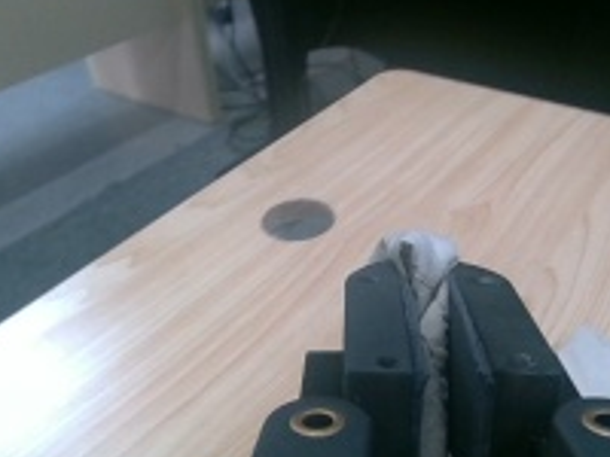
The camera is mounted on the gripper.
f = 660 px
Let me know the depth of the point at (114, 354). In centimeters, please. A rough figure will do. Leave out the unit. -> 36
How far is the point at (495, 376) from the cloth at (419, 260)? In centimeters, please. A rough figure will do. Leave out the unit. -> 5
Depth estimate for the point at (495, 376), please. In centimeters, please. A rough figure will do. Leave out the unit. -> 8
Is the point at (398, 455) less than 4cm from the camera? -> No
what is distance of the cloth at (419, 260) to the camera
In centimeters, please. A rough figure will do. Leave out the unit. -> 13
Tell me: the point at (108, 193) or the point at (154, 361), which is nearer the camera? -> point at (154, 361)
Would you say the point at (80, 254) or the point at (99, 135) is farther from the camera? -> point at (99, 135)
